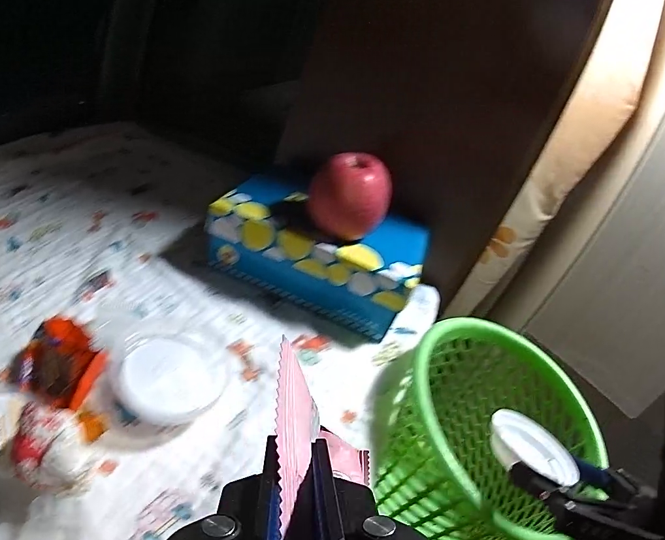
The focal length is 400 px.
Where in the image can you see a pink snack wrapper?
[294,420]

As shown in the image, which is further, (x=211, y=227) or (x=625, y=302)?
(x=625, y=302)

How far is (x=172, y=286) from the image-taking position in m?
0.406

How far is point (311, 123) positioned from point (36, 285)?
38.8 cm

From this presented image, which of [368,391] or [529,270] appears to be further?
[529,270]

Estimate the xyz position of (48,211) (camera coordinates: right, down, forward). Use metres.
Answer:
(-0.375, -0.098, 0.442)

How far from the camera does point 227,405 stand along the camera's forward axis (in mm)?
311

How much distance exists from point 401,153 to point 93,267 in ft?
1.263

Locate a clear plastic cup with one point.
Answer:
(168, 384)

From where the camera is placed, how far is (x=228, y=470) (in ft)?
0.864

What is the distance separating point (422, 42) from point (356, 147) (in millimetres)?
166

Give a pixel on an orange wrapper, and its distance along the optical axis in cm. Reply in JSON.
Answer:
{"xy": [60, 362], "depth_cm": 23.9}

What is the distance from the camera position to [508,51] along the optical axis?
38.6 cm

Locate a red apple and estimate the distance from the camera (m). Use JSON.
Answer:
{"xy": [351, 195], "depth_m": 0.375}

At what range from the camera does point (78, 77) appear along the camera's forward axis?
2.026ft

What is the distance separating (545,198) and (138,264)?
2.327 ft

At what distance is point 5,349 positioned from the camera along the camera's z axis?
0.270 meters

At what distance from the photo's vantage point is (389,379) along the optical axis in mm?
385

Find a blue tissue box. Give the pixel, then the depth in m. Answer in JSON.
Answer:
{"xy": [318, 257], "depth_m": 0.394}

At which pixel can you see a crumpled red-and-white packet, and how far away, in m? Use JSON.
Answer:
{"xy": [31, 446], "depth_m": 0.163}

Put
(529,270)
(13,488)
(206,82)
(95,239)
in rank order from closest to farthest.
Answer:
1. (13,488)
2. (95,239)
3. (206,82)
4. (529,270)

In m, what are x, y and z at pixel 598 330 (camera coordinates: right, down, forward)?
(0.532, 0.089, 0.669)

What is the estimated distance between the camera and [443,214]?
0.500 m
